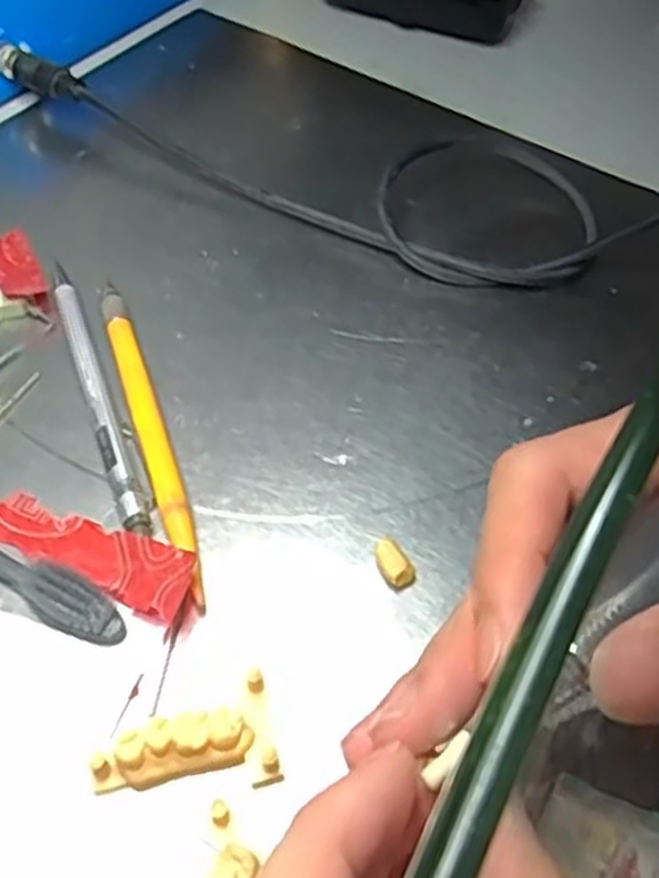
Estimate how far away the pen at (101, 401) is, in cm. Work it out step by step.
Edge pixels: (53, 268), (141, 535)
Real size parallel to the image plane ~ 9.6 cm
Apparent size = sqrt((141 - 53)**2 + (535 - 268)**2) = 281 px
Focal length ~ 870 px
Distance = focal length * real size / apparent size = 870 * 9.6 / 281 = 29.7 cm
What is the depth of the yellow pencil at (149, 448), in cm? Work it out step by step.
Edge pixels: (105, 284), (204, 611)
Real size parallel to the image plane ~ 11.3 cm
Apparent size = sqrt((204 - 105)**2 + (611 - 284)**2) = 342 px
Distance = focal length * real size / apparent size = 870 * 11.3 / 342 = 28.7 cm
